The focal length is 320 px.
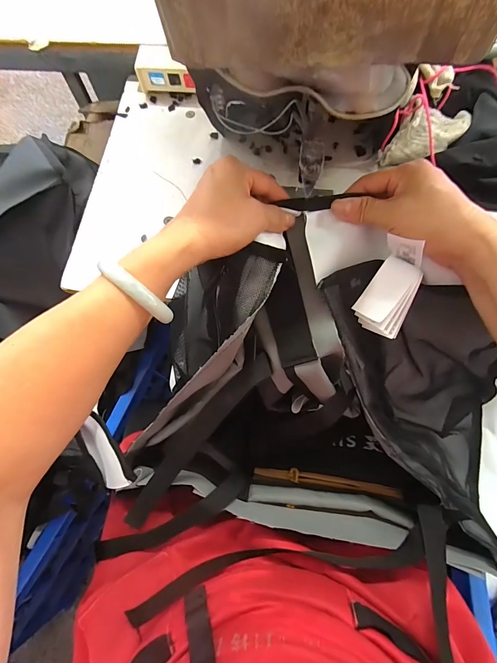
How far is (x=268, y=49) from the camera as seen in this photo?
0.734 feet

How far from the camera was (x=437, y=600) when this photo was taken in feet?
1.085

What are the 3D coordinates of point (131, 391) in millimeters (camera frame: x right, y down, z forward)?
(-236, 122, 652)

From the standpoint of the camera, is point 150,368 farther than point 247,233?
Yes

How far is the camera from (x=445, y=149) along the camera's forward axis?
426 millimetres

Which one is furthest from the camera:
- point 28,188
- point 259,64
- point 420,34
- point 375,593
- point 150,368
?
point 150,368

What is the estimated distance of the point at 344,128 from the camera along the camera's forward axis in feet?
1.623

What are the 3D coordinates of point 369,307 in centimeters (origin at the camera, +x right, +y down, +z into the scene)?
(11.3, -2.2, 30.2)

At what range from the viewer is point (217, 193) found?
0.258m

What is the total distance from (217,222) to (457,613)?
484 mm

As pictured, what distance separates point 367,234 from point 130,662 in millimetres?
505

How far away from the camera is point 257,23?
0.689ft

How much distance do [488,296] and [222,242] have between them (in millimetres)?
217

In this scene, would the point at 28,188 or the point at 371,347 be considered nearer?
the point at 371,347

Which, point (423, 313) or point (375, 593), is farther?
point (375, 593)

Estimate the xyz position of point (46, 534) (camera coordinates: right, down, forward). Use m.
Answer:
(-0.360, 0.361, 0.577)

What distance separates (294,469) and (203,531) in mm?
143

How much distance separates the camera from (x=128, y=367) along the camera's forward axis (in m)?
0.659

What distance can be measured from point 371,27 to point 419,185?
0.112 meters

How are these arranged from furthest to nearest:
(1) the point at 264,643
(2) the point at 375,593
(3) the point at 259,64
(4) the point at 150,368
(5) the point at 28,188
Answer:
(4) the point at 150,368 > (5) the point at 28,188 > (2) the point at 375,593 > (1) the point at 264,643 > (3) the point at 259,64

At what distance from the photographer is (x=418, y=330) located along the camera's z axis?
1.049ft

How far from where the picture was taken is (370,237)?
1.036 ft

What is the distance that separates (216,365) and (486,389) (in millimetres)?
355
